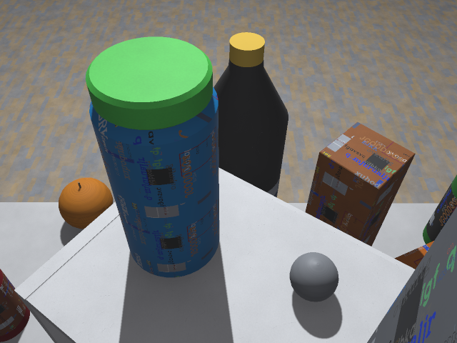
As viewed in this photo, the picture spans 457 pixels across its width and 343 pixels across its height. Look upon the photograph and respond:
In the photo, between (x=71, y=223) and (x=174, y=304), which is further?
(x=71, y=223)

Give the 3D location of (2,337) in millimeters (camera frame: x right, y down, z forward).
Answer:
(-260, 191, 477)

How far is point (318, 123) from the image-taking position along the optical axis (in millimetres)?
1715

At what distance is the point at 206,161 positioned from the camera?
0.676ft

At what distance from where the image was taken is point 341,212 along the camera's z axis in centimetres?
46.0

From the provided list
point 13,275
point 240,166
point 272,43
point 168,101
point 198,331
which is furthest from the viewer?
point 272,43

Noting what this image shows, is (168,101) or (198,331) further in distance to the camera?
(198,331)

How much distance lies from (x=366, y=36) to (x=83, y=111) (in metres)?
1.501

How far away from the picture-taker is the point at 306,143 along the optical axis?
163.4cm

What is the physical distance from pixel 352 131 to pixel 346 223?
10.2 cm

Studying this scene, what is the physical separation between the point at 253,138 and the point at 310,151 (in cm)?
126.3

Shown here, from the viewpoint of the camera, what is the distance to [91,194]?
0.555 meters

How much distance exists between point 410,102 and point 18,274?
1.728m

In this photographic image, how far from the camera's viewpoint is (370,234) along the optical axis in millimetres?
505

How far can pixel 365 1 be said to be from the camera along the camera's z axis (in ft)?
8.197

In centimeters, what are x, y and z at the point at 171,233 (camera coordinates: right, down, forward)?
(-3.1, 3.4, 23.0)

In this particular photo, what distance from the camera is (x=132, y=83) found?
17.8cm
